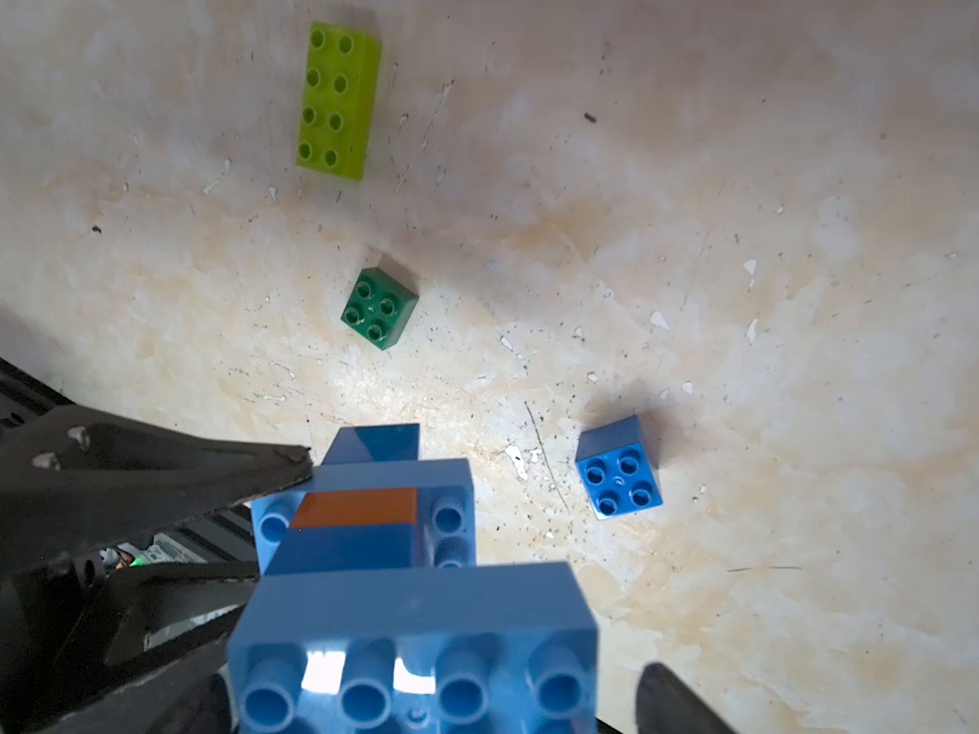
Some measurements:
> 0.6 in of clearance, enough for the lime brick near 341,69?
No.
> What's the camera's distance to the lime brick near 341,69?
~25.0 cm.
